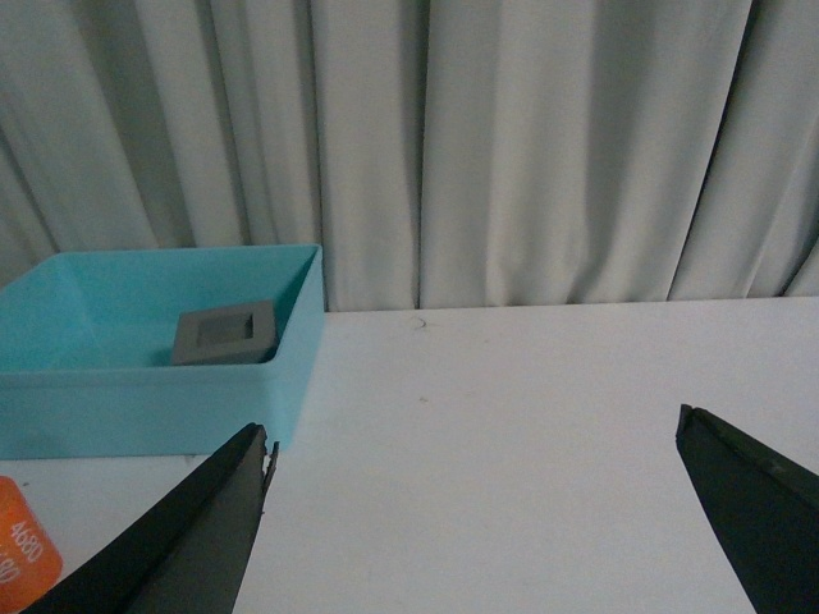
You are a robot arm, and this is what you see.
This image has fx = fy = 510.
Give the orange cylinder's location relative to the fingertip point as (x, y, z) in cm; axes follow the camera with x right, y down, z forward.
Answer: (-25.6, 13.7, 22.9)
